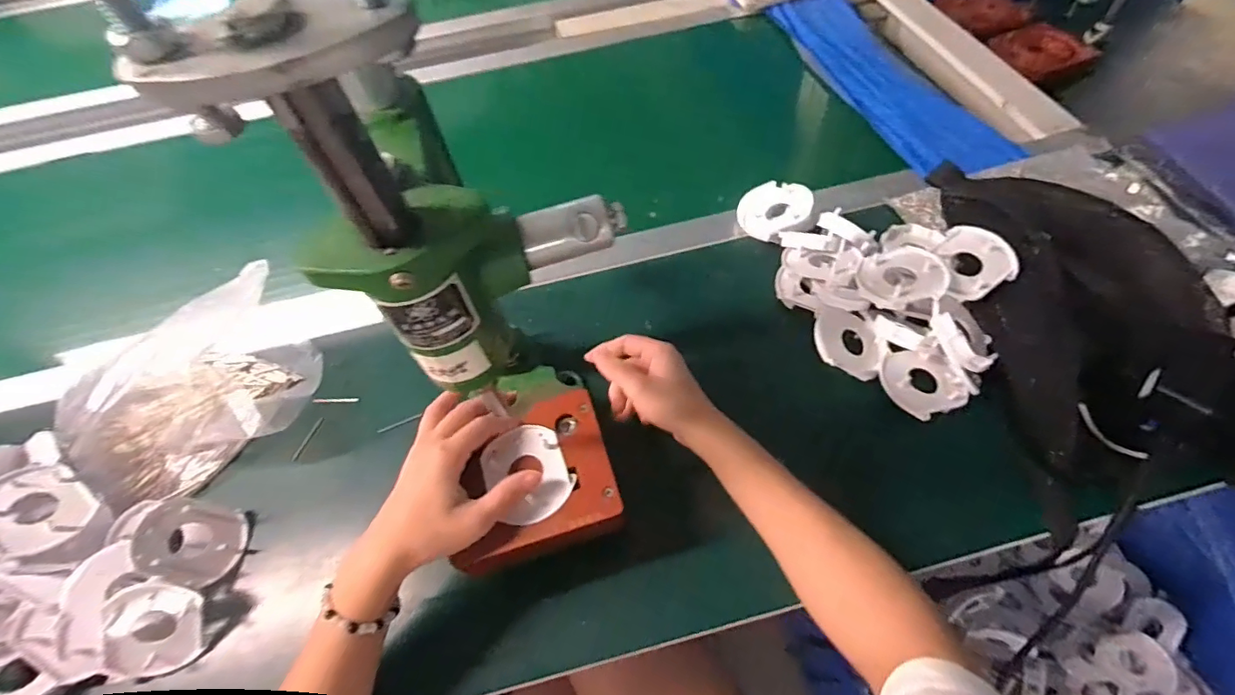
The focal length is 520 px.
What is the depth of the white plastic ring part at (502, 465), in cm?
37.2
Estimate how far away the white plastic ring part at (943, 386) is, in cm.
43.7
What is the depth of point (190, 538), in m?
0.390
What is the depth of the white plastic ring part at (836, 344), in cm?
45.7
